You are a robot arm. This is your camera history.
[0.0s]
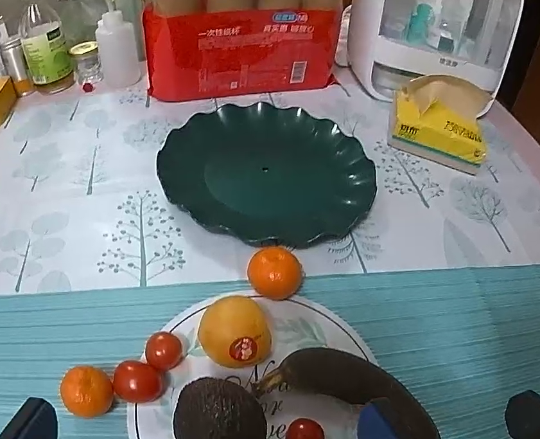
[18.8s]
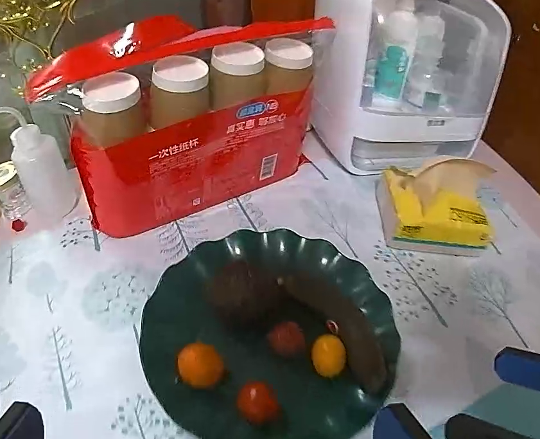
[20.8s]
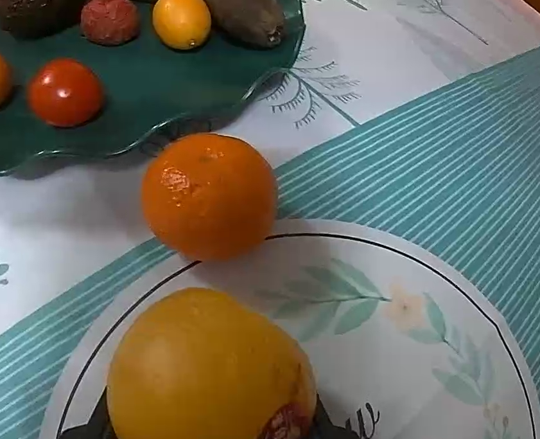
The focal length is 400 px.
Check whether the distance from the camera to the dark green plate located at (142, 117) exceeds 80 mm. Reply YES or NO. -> YES.
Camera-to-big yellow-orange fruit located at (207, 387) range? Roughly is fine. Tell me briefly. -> Depth: 75 mm.
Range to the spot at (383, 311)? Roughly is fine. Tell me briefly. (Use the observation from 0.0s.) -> I'd say 345 mm.
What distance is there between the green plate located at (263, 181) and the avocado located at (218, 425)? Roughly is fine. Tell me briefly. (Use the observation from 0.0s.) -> Roughly 281 mm.
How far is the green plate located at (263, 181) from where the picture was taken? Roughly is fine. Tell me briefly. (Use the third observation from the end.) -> Somewhere near 438 mm.
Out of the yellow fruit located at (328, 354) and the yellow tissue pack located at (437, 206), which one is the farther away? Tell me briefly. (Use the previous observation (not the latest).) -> The yellow tissue pack, it's more distant.
